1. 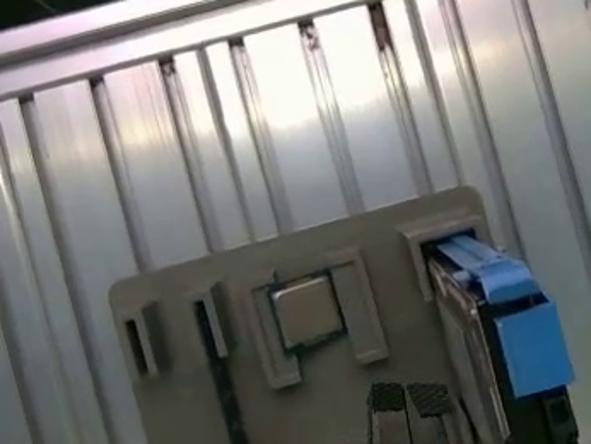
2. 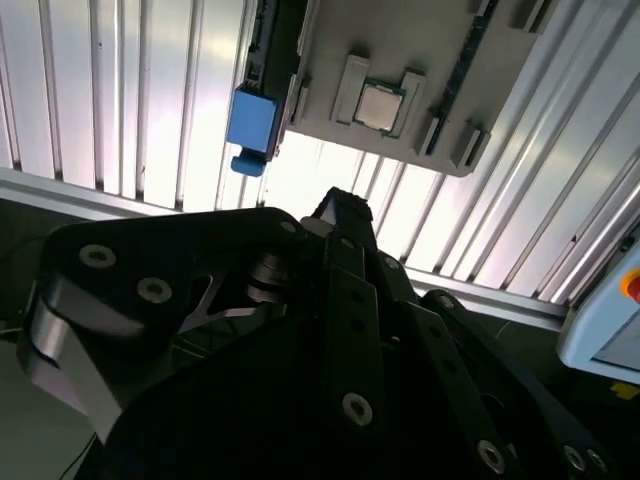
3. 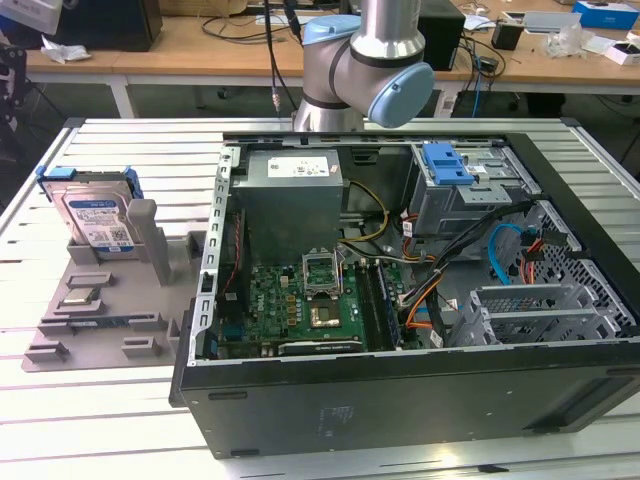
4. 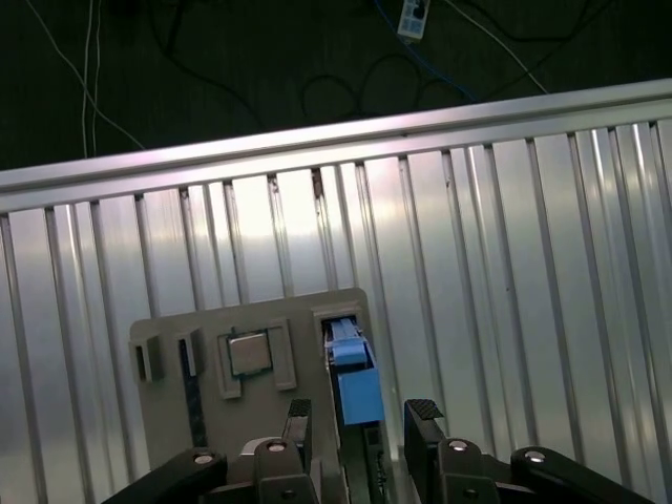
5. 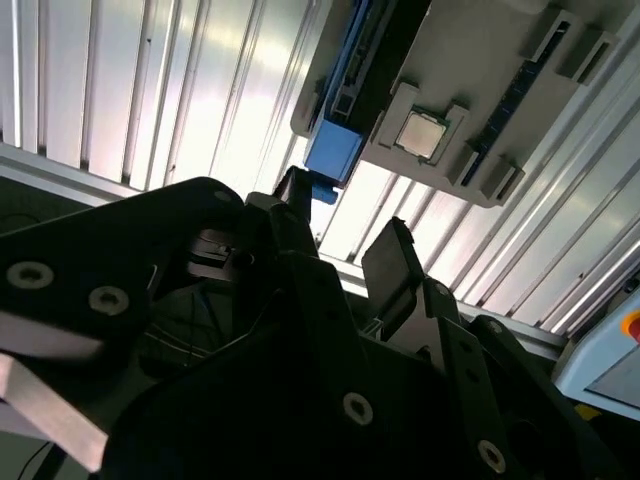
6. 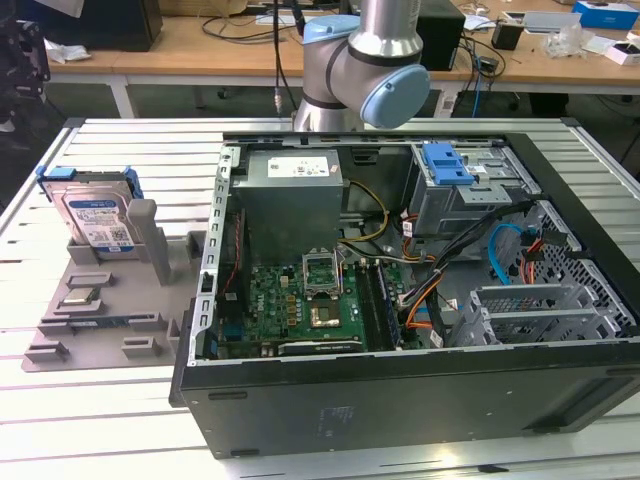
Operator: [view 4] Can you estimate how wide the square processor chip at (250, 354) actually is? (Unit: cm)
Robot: 3.2 cm.
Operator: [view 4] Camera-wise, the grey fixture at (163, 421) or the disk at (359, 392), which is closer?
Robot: The disk.
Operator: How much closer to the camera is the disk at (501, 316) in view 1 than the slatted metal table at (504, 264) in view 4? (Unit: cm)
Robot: 16.5 cm.
